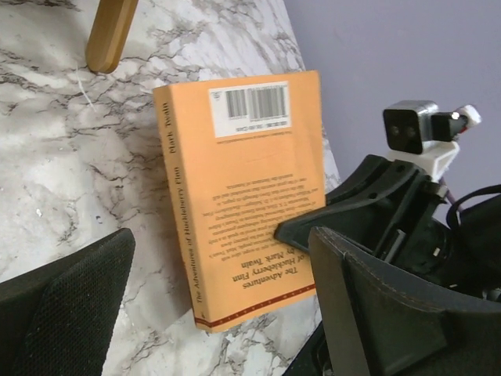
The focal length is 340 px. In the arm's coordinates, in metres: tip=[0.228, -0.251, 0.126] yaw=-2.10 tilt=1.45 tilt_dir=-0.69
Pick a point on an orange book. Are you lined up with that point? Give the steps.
Orange book: pixel (239, 124)
Going straight down, the gripper lands at: (76, 276)
Error right in the image ≈ 0.036 m
Error up in the image ≈ 0.092 m
Image right, in the arm's axes = (cos(yaw), sin(yaw)) = (cos(-2.10), sin(-2.10)) = (-0.505, -0.863)
Image up, in the arm's axes = (-sin(yaw), cos(yaw)) = (0.863, -0.505)
Move = error right × image right + error up × image up = 0.036 × (-0.505, -0.863) + 0.092 × (0.863, -0.505) = (0.061, -0.078) m
Target = tip + move = (0.228, -0.251) + (0.061, -0.078) = (0.289, -0.329) m
Length of the move = √(0.061² + (-0.078)²) = 0.099 m
Lined up (within 0.02 m)? 0.099 ≥ 0.02, so no
